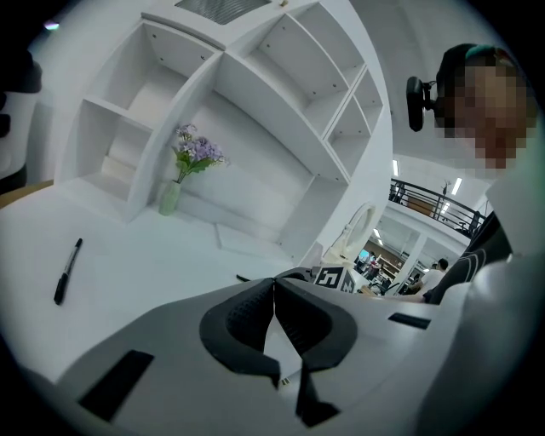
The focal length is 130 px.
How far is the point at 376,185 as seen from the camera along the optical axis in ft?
4.540

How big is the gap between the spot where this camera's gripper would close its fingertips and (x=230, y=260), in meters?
0.347

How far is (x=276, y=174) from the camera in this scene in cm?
66.0

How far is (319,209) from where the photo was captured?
2.238 feet

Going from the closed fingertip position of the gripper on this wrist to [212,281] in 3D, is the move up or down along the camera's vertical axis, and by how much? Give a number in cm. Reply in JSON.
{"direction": "down", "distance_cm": 10.6}

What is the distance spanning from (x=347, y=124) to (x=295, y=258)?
0.825 metres

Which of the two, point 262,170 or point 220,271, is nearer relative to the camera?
point 220,271

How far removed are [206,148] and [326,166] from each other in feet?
1.696

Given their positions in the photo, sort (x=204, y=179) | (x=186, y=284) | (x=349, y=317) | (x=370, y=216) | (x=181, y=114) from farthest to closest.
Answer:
(x=370, y=216), (x=204, y=179), (x=181, y=114), (x=186, y=284), (x=349, y=317)

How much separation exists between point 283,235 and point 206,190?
52.0cm

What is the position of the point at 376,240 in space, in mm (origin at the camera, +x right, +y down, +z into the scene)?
(4694, 1050, 4878)

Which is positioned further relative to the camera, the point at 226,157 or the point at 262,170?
the point at 262,170

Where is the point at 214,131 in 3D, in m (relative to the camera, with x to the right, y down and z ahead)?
(-0.243, -0.353, 0.442)

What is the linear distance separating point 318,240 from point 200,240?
39.47 inches

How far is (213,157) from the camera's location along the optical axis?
0.335 meters

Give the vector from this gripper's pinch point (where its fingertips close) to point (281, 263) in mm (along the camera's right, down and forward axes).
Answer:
(31, 171, 494)

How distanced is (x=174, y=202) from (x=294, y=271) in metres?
0.465

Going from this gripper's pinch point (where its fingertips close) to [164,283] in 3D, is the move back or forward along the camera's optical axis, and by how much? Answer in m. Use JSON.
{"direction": "forward", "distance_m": 0.082}

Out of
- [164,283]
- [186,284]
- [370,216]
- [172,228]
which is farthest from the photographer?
[370,216]

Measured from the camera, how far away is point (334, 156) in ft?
1.549

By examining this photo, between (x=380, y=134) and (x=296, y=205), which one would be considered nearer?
(x=296, y=205)

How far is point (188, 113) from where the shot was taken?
29.9cm

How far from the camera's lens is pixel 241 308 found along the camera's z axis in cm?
6.2

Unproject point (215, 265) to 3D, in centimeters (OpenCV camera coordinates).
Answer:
(-16.7, 13.9, 34.4)

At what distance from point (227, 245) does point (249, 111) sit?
554mm

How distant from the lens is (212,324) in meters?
0.043

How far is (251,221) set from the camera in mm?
699
